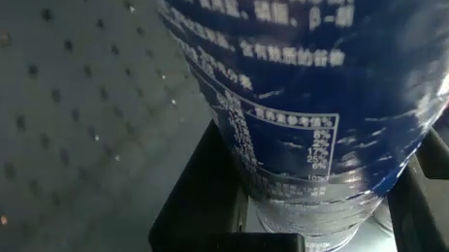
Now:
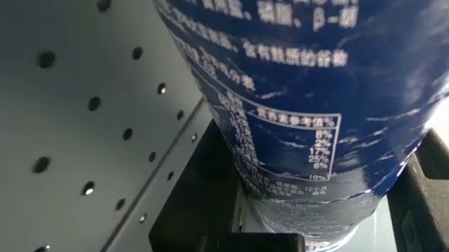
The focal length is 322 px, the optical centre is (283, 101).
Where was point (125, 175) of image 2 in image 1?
[149, 94]
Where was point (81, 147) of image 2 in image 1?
[136, 72]
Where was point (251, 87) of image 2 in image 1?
on the gripper
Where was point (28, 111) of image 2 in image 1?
[123, 50]
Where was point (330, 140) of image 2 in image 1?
on the gripper
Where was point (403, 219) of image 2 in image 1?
on the gripper
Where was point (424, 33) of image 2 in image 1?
on the gripper
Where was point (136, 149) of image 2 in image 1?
[156, 83]
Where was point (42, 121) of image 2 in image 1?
[126, 55]
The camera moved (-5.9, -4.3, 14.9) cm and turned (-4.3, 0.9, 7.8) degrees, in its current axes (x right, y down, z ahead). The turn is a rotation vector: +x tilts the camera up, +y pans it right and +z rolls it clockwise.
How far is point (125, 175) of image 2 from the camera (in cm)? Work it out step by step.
Match in image 1: (149, 94)
Lens distortion: small
Corrected for the turn = (149, 94) rotated by (4.3, -0.9, -7.8) degrees = (141, 88)
Disparity in y = 88 − 175 = -87 px
Pixels from centre = 88 − 101 = -13 px
Depth = (focal length × move down − pixels from centre × move ahead) ÷ disparity = (322 × (-4.3) − (-13) × 14.9) ÷ (-87) = (-1384.6 − (-193.7)) ÷ (-87) = -1190.9 ÷ (-87) = 13.7 cm
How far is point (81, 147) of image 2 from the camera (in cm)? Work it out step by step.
Match in image 1: (136, 72)
Lens distortion: small
Corrected for the turn = (136, 72) rotated by (4.3, -0.9, -7.8) degrees = (124, 68)
Disparity in y = 68 − 147 = -79 px
Pixels from centre = 68 − 101 = -33 px
Depth = (focal length × move down − pixels from centre × move ahead) ÷ disparity = (322 × (-4.3) − (-33) × 14.9) ÷ (-79) = (-1384.6 − (-491.7)) ÷ (-79) = -892.9 ÷ (-79) = 11.3 cm
